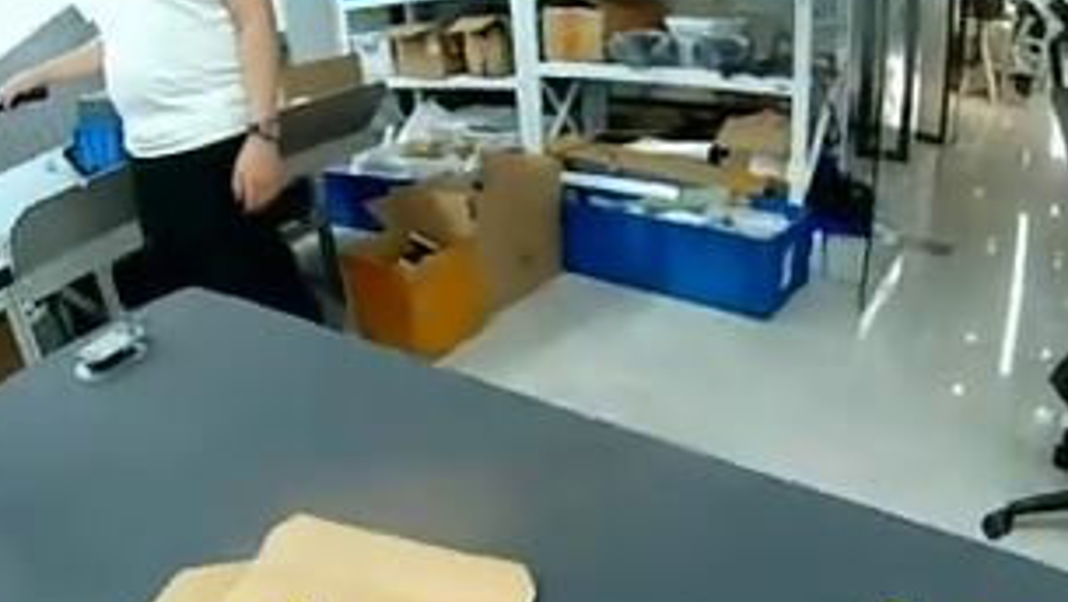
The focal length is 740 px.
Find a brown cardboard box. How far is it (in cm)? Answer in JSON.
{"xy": [411, 281], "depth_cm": 203.8}
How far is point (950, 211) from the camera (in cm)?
314.2
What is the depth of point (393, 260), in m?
2.17
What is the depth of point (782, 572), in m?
0.42
